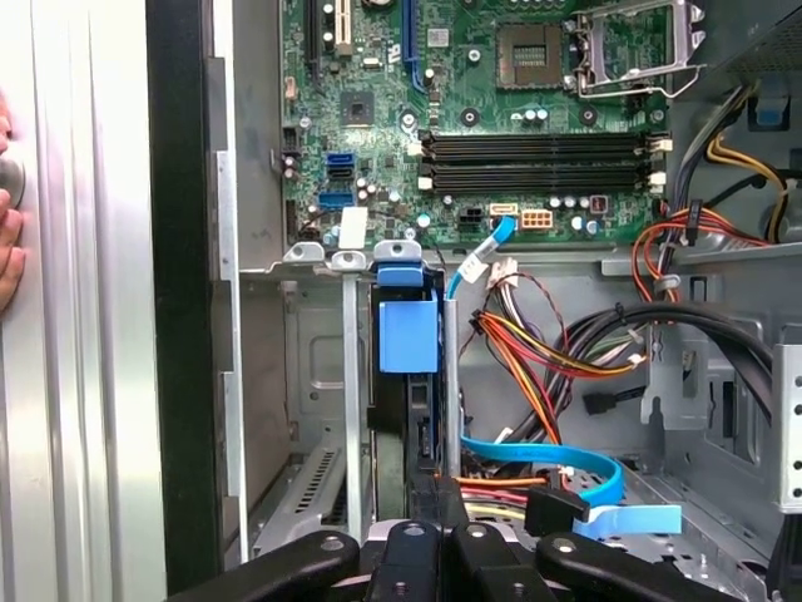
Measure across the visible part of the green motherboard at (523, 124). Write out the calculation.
True size ~ 24.4 cm
Edges: (283, 124), (667, 124)
Size in pixels = 667 - 283 = 384 px
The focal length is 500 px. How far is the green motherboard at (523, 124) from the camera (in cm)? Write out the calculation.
Depth = focal length * true size / size in pixels = 500 * 24.4 / 384 = 31.8 cm
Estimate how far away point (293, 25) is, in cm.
31.4
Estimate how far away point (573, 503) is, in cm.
13.1
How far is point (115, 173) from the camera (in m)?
0.340
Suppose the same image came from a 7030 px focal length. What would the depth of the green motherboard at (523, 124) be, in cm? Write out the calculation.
Depth = focal length * true size / size in pixels = 7030 * 24.4 / 384 = 446.7 cm
